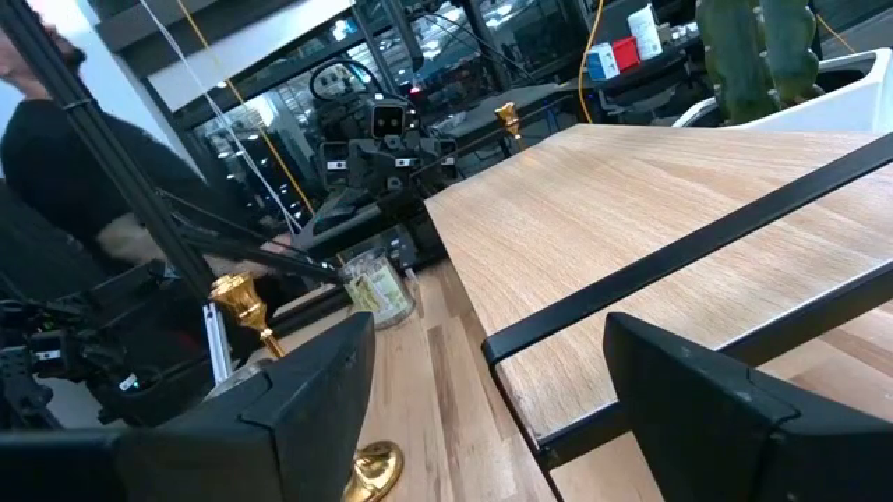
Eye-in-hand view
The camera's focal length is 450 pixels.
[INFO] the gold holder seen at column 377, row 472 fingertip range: 12.0 inches.
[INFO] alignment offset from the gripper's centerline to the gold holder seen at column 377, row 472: 2.9 inches to the left, then 9.3 inches down.
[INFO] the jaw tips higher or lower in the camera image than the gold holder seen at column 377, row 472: Higher.
